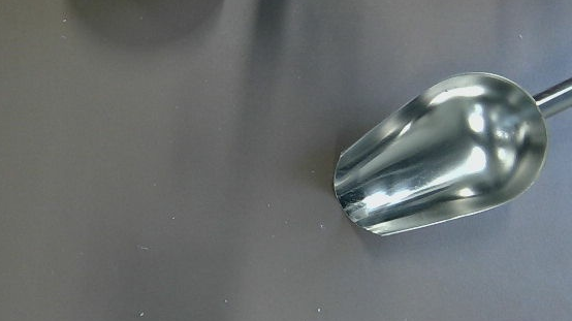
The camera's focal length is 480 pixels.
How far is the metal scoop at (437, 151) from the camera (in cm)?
33.0
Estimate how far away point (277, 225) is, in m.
0.367
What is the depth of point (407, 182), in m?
0.348
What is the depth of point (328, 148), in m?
0.374
